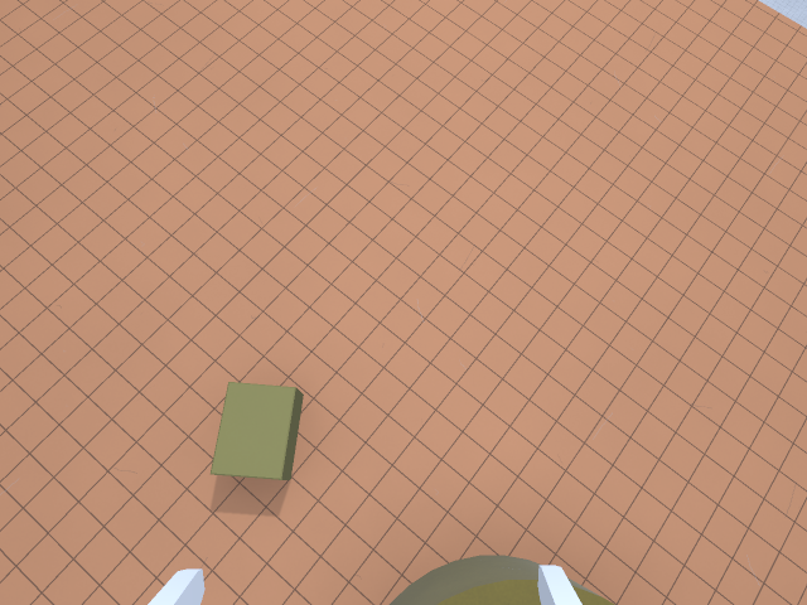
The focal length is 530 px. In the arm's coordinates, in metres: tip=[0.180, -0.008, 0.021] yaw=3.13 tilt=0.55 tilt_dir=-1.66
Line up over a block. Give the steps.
Block: at (257, 431)
Going straight down, the gripper lands at: (383, 533)
Offset right in the image ≈ -0.041 m
Offset up in the image ≈ 0.033 m
Image right, in the arm's axes = (cos(yaw), sin(yaw)) = (cos(3.13), sin(3.13)) = (-1.000, 0.012)
Image up, in the arm's axes = (-sin(yaw), cos(yaw)) = (-0.012, -1.000)
Move = offset right × image right + offset up × image up = -0.041 × (-1.000, 0.012) + 0.033 × (-0.012, -1.000) = (0.041, -0.033) m
Goal = tip + move = (0.180, -0.008) + (0.041, -0.033) = (0.221, -0.041) m
Length of the move = √(0.041² + (-0.033)²) = 0.053 m
Already lined up (within 0.02 m)? 0.053 ≥ 0.02, so no
